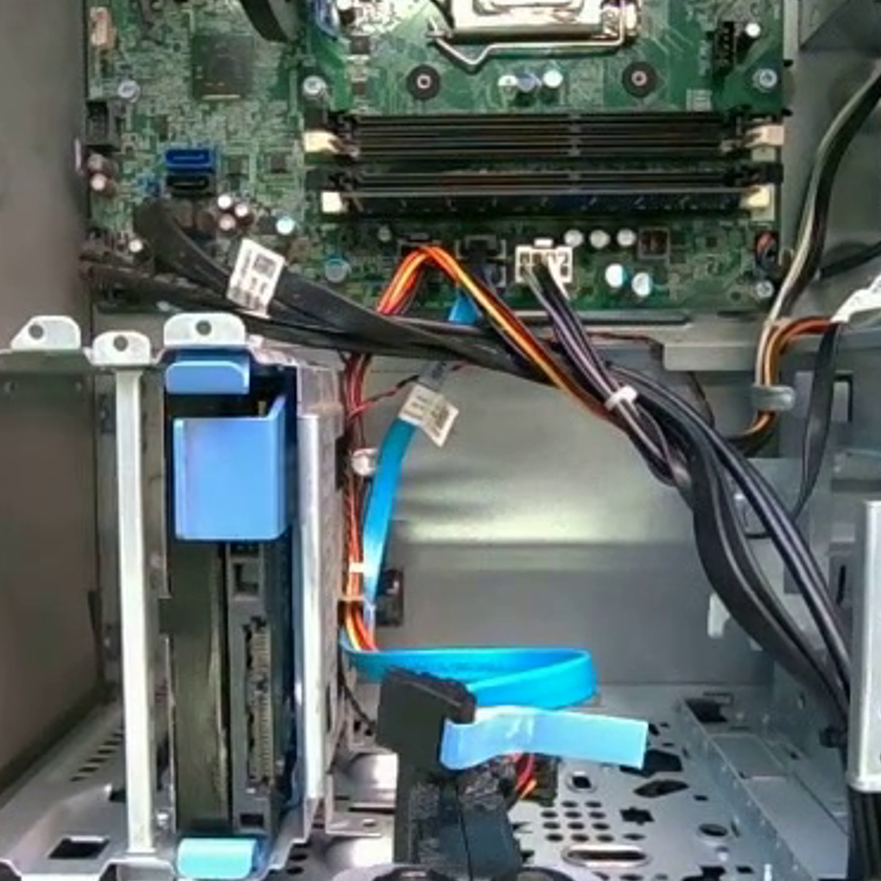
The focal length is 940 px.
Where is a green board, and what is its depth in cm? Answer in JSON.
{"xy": [188, 77], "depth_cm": 33.2}
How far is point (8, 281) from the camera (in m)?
0.279
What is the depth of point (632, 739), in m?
0.167
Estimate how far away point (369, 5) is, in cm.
32.8
